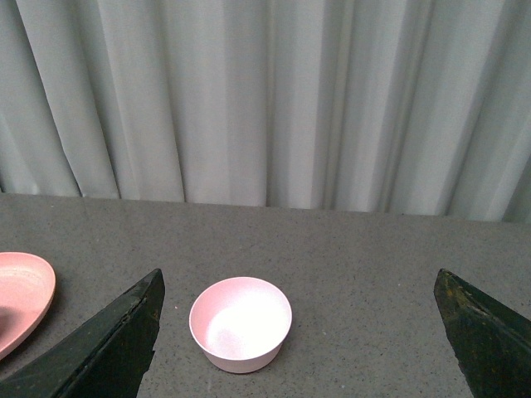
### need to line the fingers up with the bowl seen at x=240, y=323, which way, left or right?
left

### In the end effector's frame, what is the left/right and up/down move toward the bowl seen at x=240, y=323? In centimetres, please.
4.3 left / 28.5 down

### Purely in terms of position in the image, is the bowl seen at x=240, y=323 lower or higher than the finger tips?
lower

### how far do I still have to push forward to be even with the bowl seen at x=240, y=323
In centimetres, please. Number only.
22.0

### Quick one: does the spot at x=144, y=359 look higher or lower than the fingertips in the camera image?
lower

